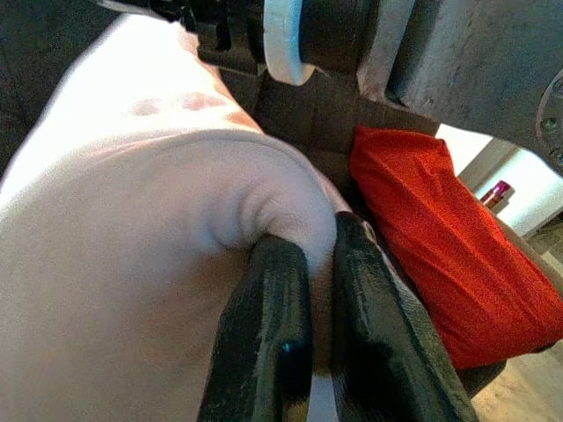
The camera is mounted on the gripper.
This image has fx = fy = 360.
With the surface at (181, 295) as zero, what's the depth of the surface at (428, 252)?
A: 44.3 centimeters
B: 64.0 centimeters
B
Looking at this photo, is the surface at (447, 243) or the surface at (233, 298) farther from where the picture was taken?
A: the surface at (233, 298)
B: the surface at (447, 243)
B
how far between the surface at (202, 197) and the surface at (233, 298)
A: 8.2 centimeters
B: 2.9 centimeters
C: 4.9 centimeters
B
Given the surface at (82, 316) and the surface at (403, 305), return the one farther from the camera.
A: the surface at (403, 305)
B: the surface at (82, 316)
B
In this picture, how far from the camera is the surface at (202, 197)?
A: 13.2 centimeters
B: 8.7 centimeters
B
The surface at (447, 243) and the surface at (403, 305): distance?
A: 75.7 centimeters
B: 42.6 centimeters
A
